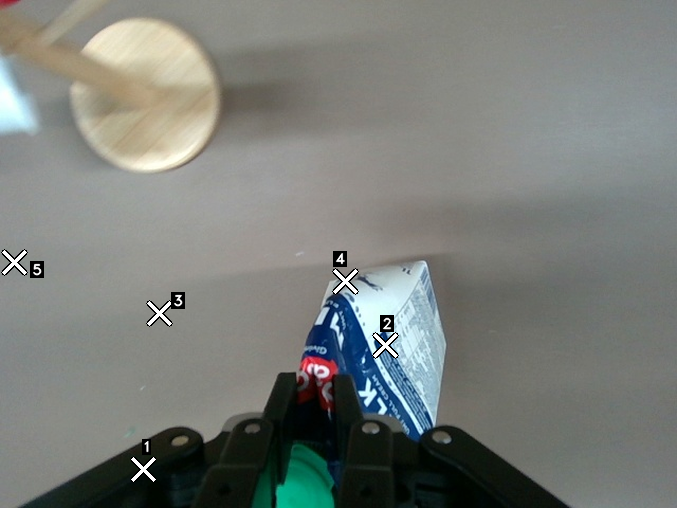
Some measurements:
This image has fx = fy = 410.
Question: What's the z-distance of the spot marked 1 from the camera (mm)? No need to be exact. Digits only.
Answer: 98

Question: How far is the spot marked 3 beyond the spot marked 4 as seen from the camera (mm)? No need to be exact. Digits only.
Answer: 158

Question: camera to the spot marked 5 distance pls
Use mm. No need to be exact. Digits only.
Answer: 387

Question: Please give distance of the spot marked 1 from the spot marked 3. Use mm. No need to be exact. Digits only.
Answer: 322

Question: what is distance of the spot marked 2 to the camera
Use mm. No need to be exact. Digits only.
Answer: 202

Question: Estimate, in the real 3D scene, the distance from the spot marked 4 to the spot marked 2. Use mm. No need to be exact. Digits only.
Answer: 49

